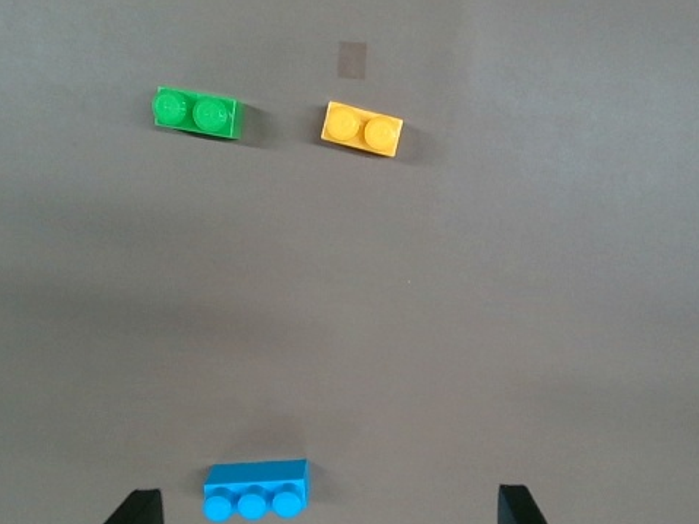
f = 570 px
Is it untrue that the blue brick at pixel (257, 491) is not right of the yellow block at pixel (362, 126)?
no
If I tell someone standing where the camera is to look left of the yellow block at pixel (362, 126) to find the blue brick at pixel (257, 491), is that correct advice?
yes
